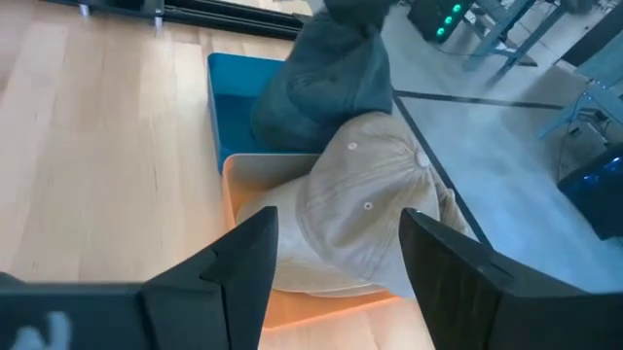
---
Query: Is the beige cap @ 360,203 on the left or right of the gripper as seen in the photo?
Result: right
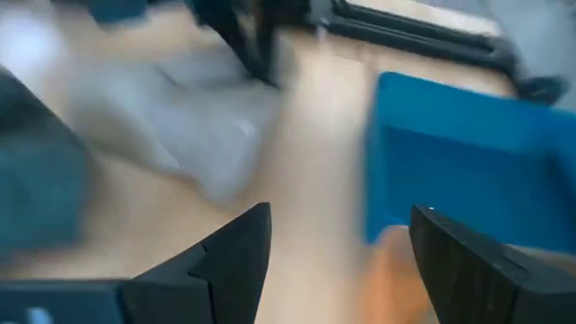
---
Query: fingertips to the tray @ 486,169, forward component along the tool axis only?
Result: about 24.7 cm
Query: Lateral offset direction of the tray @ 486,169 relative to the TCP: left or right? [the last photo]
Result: right
